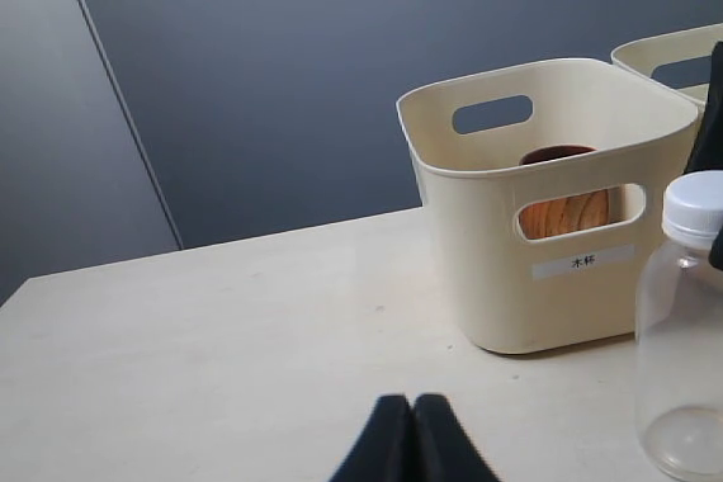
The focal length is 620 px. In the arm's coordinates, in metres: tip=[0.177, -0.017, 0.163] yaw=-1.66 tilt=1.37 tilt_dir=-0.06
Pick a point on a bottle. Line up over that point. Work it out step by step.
Bottle: at (709, 354)
Spot straight below the gripper: below the picture
Gap right in the picture ≈ 0.131 m
Gap up in the picture ≈ 0.156 m
Picture right, in the arm's axes = (cos(yaw), sin(yaw)) = (cos(-1.66), sin(-1.66)) = (-0.089, -0.996)
Picture up, in the arm's axes = (-sin(yaw), cos(yaw)) = (0.996, -0.089)
Move = gap right * picture right + gap up * picture up = 0.131 * (-0.089, -0.996) + 0.156 * (0.996, -0.089) = (0.144, -0.144) m
New position = tip + move = (0.177, -0.017) + (0.144, -0.144) = (0.321, -0.161) m
Length of the move = sqrt(0.144^2 + (-0.144)^2) = 0.204 m
Already lined up (within 0.02 m)? 0.204 >= 0.02, so no
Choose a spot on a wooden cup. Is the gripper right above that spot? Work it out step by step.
Wooden cup: at (565, 209)
Spot straight below the gripper: below the picture
Gap right in the picture ≈ 0.107 m
Gap up in the picture ≈ 0.371 m
Picture right, in the arm's axes = (cos(yaw), sin(yaw)) = (cos(-1.66), sin(-1.66)) = (-0.089, -0.996)
Picture up, in the arm's axes = (-sin(yaw), cos(yaw)) = (0.996, -0.089)
Move = gap right * picture right + gap up * picture up = 0.107 * (-0.089, -0.996) + 0.371 * (0.996, -0.089) = (0.360, -0.140) m
New position = tip + move = (0.177, -0.017) + (0.360, -0.140) = (0.537, -0.157) m
Length of the move = sqrt(0.360^2 + (-0.140)^2) = 0.386 m
Lined up (within 0.02 m)? 0.386 >= 0.02, so no
